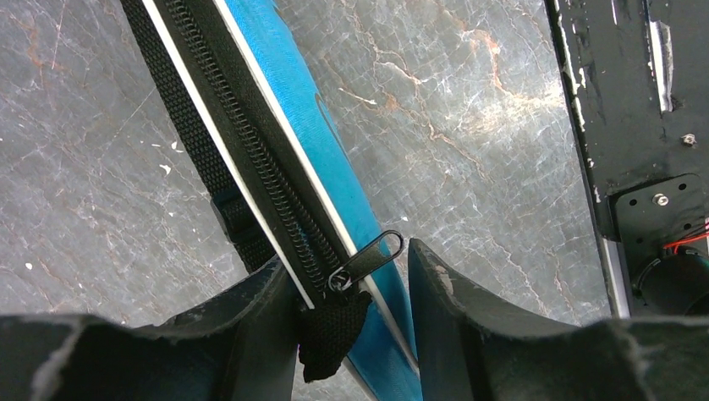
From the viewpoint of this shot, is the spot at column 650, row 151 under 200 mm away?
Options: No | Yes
No
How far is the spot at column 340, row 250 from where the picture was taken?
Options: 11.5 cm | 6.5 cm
11.5 cm
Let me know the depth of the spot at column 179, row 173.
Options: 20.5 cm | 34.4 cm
34.4 cm
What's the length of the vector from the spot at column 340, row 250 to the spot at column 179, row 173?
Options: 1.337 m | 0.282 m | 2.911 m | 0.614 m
0.282 m
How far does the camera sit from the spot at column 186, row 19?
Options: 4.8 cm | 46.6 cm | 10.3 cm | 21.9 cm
10.3 cm
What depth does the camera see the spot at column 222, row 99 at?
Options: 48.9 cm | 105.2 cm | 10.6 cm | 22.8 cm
10.6 cm
